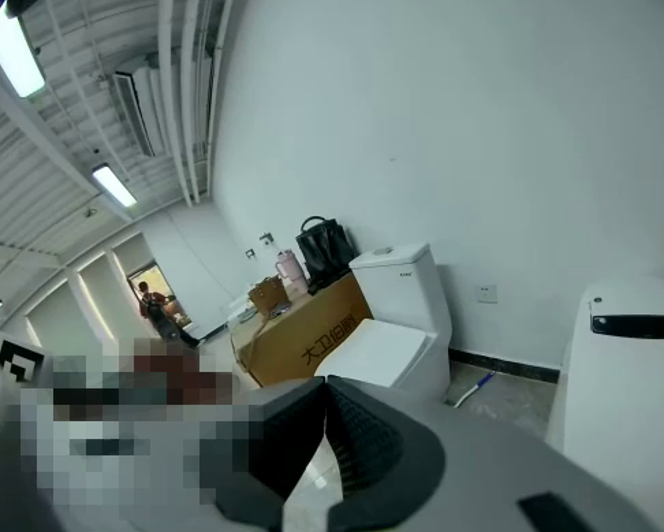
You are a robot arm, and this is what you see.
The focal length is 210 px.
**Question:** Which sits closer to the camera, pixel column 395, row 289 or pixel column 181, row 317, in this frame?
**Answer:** pixel column 395, row 289

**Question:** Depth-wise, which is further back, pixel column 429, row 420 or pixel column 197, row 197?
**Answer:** pixel column 197, row 197

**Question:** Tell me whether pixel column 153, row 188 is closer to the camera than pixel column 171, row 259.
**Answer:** yes

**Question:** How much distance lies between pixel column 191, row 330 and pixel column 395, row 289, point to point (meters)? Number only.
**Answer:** 4.13

